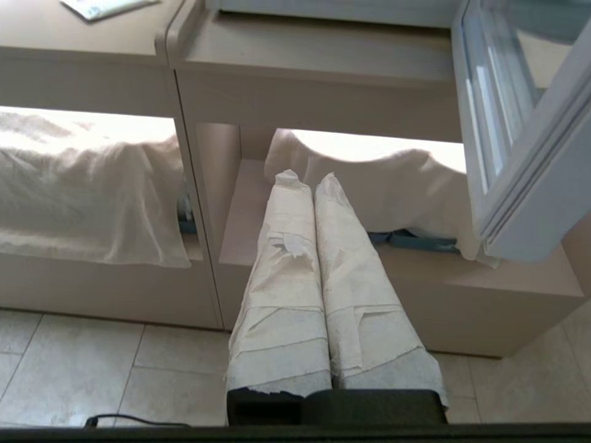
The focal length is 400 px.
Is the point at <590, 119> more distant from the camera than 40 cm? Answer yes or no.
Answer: no
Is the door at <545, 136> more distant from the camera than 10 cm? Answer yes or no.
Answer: yes
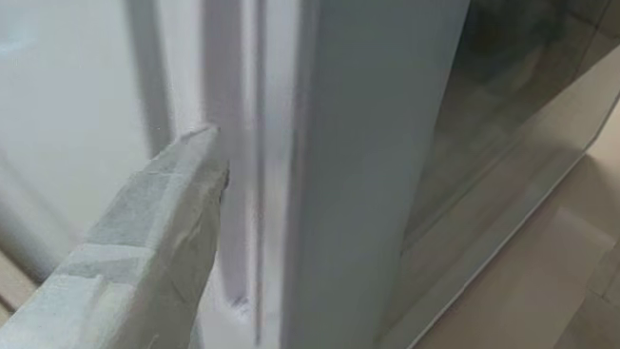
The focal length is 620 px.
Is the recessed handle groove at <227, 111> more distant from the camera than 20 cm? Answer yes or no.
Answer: no
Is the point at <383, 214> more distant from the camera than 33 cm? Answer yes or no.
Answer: no
